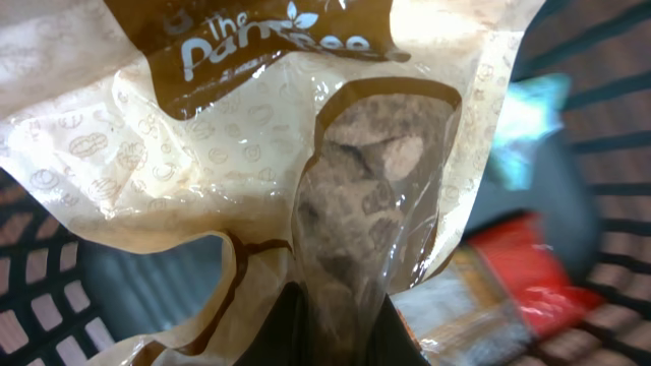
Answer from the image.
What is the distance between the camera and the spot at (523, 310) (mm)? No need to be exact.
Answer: 215
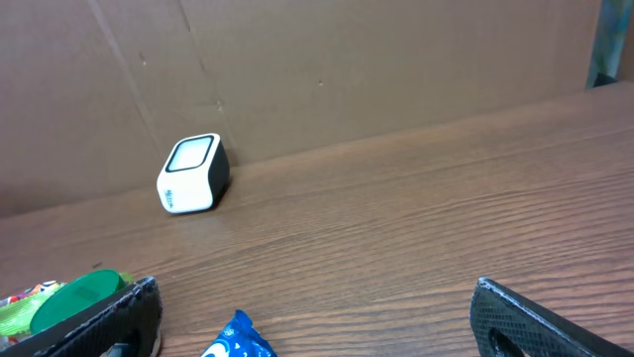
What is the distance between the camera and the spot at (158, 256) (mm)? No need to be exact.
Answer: 433
